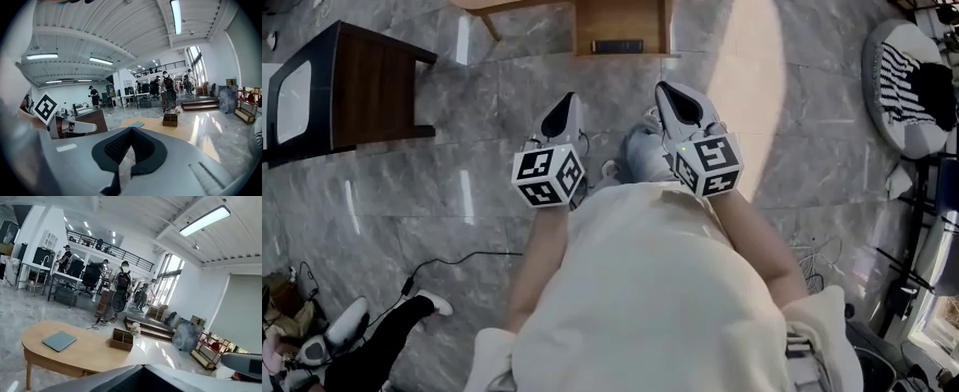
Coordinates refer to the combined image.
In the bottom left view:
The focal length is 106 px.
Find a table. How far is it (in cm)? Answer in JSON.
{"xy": [76, 354], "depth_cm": 58.3}
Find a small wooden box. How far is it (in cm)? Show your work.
Location: (121, 338)
Opposite edges: (111, 337), (133, 343)
Span in the image = √((133 - 111)² + (343 - 337)²) = 23 px
True span ≈ 20.0 cm
Distance from the camera = focal length × true span / span in the image = 106 × 20.0 / 23 = 92.2 cm
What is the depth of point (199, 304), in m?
3.034
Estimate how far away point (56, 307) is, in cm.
208.4
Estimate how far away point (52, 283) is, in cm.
222.1
